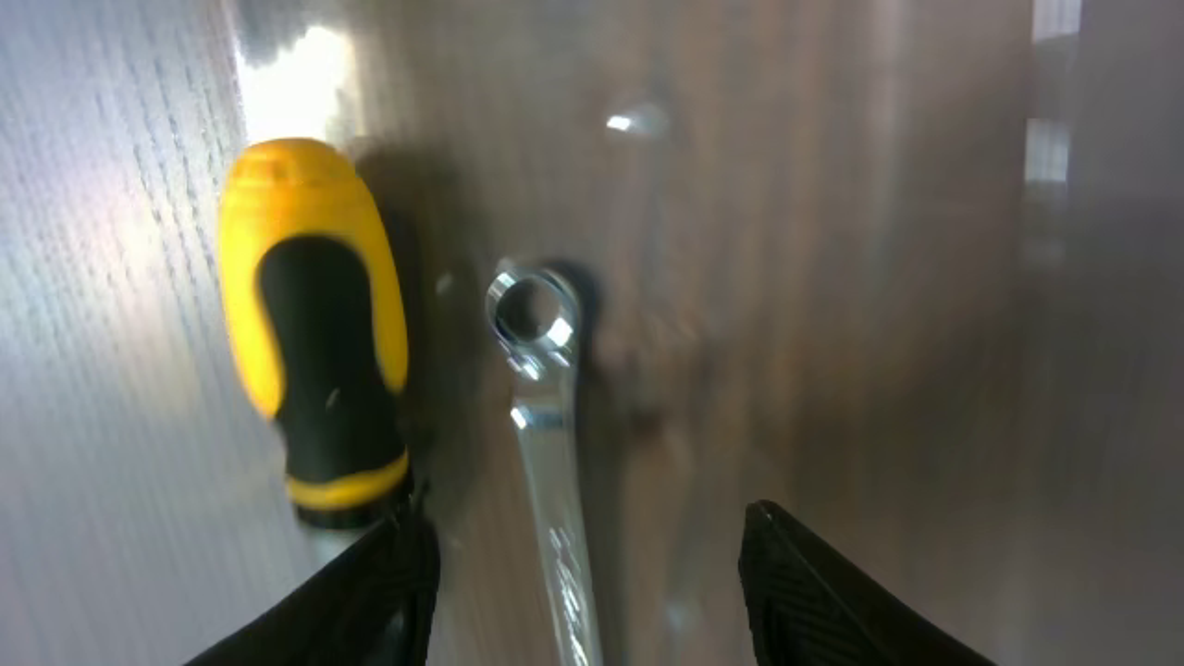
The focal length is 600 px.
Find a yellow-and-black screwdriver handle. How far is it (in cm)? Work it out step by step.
Location: (306, 261)
Edge pixels: (285, 139), (347, 513)
Apparent size = √((347 - 285)² + (513 - 139)²) = 379 px
True size ≈ 6.6 cm
Distance = focal length × true size / apparent size = 600 × 6.6 / 379 = 10.4 cm
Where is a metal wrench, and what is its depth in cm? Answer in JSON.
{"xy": [541, 343], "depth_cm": 13.7}
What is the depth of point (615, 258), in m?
0.132
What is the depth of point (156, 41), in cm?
12.2
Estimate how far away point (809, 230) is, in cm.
13.0
